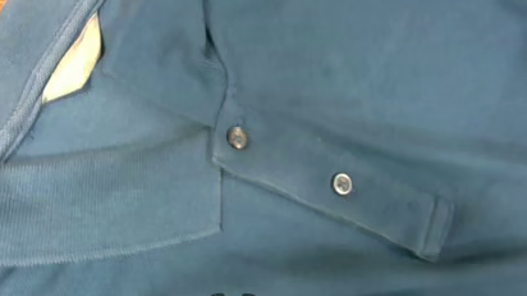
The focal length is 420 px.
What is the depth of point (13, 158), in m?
0.191
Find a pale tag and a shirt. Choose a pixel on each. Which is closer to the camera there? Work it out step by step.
Pale tag: pixel (76, 65), depth ≈ 20.1 cm
Shirt: pixel (343, 145), depth ≈ 22.2 cm
Compare the depths: 20.1 < 22.2
Closer: pale tag
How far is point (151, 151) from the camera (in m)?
0.203
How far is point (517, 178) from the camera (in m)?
0.231
